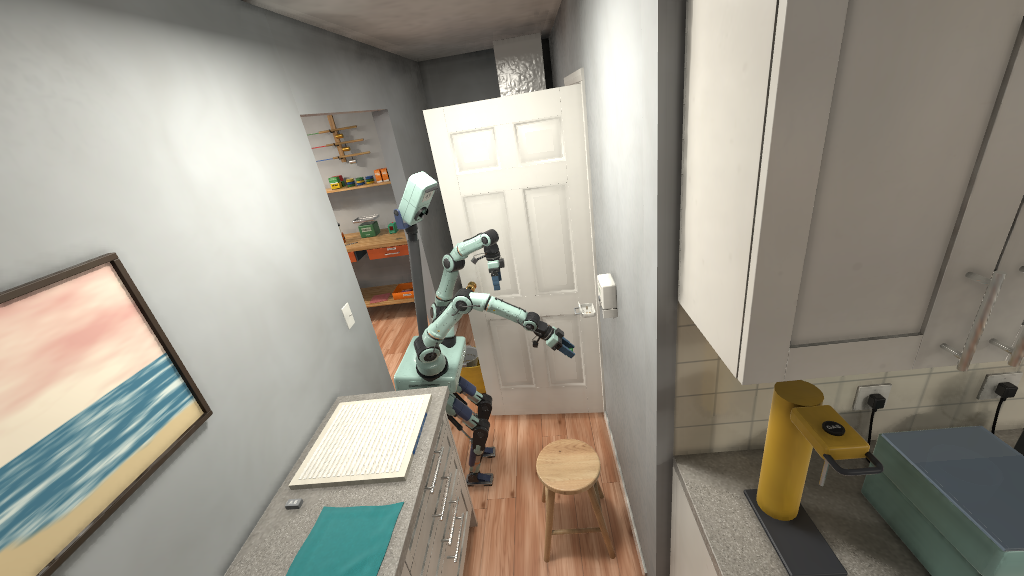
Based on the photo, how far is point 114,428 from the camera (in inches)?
34.09

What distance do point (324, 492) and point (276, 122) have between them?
4.540 ft

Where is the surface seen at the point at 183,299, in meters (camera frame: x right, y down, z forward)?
(-0.892, 0.031, 1.078)

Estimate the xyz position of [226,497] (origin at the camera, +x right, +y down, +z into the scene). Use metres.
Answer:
(-0.817, 0.600, 1.136)

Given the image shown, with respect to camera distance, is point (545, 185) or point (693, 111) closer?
point (693, 111)

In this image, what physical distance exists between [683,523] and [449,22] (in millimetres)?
2715

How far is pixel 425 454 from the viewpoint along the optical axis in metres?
1.38

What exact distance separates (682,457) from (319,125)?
4.36 metres

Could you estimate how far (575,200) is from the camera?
206.6cm

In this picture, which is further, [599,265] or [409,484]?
[599,265]

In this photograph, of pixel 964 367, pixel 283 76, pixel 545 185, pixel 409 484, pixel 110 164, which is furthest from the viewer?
pixel 545 185

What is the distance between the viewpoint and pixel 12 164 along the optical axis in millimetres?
760

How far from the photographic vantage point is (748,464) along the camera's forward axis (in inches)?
45.61

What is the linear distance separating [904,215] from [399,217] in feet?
5.07

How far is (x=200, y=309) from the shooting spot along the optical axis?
44.35 inches

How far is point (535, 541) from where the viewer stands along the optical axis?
6.432ft

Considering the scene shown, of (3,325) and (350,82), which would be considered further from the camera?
(350,82)

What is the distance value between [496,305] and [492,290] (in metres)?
0.71

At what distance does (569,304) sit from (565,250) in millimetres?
337

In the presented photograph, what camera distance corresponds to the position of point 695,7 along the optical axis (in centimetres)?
70.0

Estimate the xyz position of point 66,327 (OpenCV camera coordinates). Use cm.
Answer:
(-90.1, 8.0, 80.3)

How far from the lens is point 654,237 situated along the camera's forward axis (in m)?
0.95

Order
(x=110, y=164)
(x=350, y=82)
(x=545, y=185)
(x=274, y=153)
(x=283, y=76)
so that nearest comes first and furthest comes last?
(x=110, y=164) → (x=274, y=153) → (x=283, y=76) → (x=545, y=185) → (x=350, y=82)
